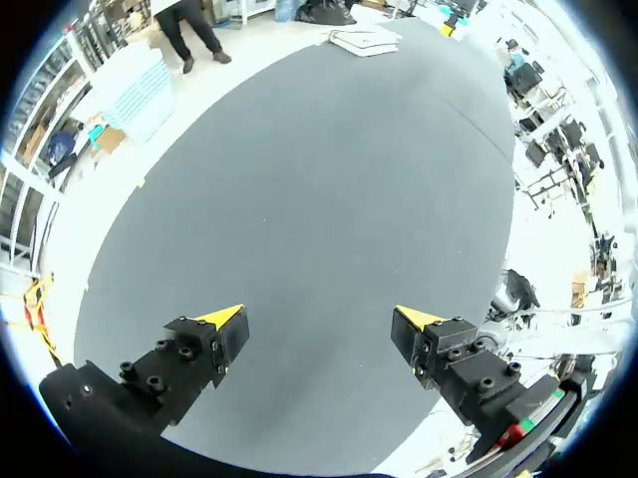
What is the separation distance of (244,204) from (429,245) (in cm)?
29.6

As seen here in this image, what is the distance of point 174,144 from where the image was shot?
31.5cm

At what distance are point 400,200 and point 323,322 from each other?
221mm

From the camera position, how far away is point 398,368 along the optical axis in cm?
26.1

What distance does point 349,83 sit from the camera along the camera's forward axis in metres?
0.383

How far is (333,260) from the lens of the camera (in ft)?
0.957

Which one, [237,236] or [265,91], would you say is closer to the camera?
[237,236]

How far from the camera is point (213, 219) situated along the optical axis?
0.290 m

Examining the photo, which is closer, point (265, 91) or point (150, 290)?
point (150, 290)

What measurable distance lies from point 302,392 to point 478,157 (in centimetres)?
59.3

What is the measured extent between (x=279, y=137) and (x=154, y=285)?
0.326 m

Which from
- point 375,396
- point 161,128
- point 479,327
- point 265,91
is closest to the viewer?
point 375,396

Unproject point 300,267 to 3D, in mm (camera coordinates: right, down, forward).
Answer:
(-25, 41, 286)

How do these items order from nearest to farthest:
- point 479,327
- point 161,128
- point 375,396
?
point 375,396 → point 479,327 → point 161,128

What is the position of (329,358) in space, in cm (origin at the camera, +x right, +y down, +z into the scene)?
(1.5, 16.9, 26.0)

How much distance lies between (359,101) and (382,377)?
20.05 inches

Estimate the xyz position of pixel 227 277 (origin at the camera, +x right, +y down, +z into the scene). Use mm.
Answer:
(-128, 57, 274)

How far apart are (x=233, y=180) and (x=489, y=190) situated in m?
0.523

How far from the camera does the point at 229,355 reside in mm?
87

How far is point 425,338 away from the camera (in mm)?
70

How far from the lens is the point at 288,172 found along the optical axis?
31.6cm

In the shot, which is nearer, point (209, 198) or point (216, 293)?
point (216, 293)

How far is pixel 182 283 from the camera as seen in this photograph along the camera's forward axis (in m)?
0.264
